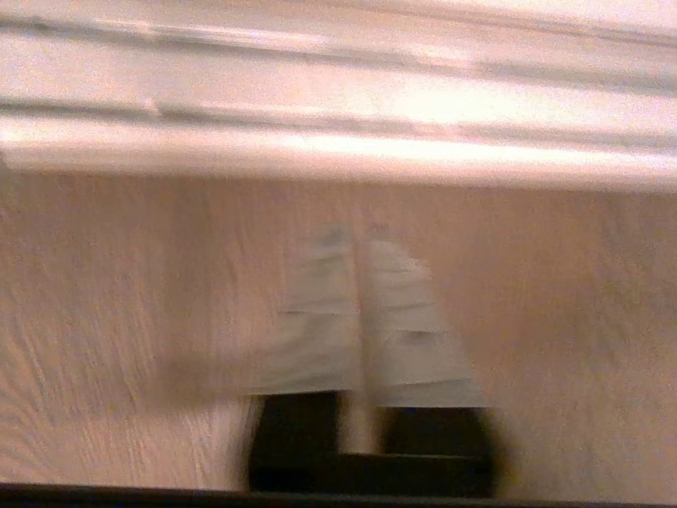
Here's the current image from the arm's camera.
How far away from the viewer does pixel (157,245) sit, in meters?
0.346 m.
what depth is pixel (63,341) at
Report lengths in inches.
13.6 in.
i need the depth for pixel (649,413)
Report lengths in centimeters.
58.3 cm.
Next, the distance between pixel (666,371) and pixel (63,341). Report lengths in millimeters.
648 mm.
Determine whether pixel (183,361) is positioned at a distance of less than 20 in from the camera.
Yep.
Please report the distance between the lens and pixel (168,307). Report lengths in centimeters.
36.4 cm.
